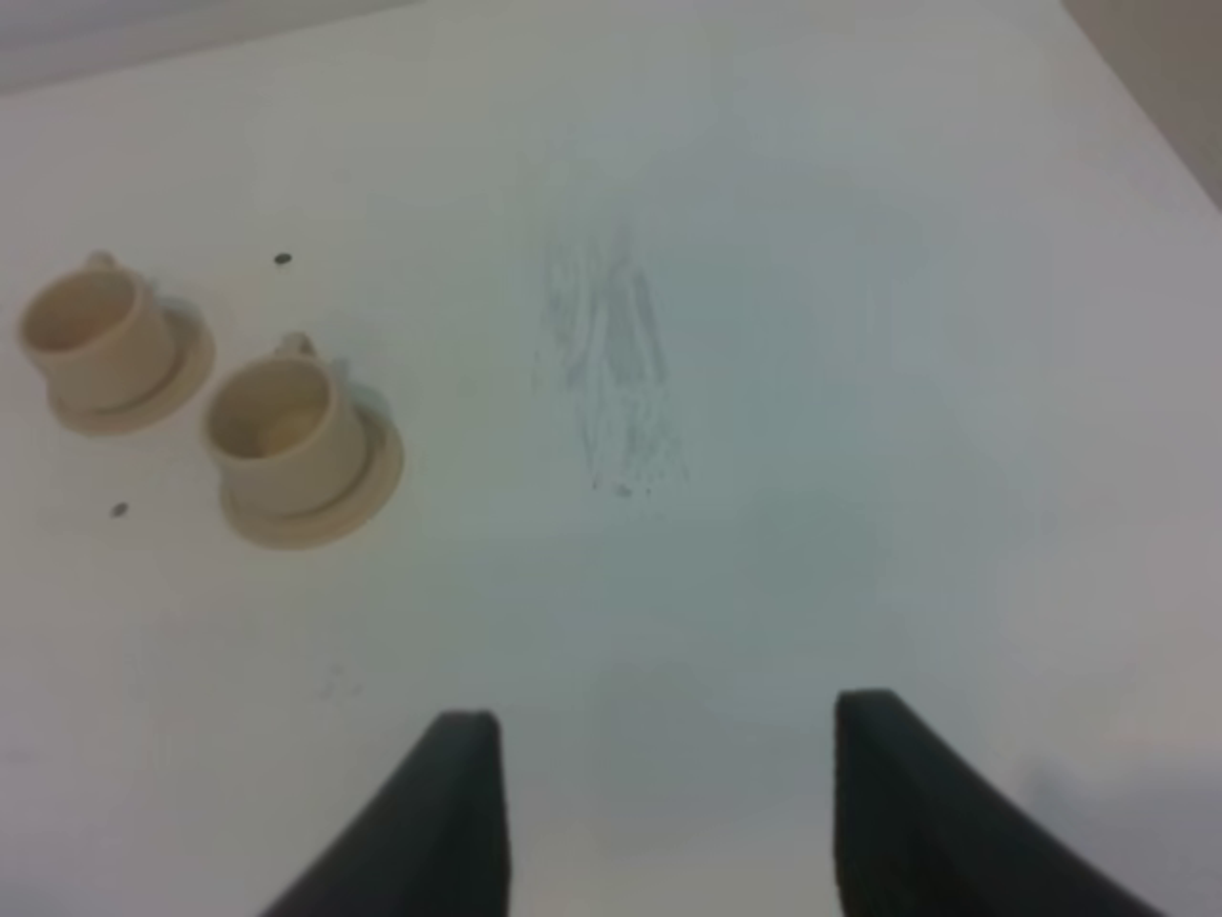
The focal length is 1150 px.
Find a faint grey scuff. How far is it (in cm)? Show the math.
Pixel: (604, 348)
Edges: (554, 378), (666, 355)
Size in pixels = √((666 - 554)² + (378 - 355)²) = 114 px
Physical size ≈ 5.1 cm
Distance from the camera = focal length · physical size / size in pixels = 1150 · 5.1 / 114 = 51.4 cm
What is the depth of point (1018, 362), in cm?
48.0
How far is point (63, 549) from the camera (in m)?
0.489
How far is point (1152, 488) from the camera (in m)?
0.433
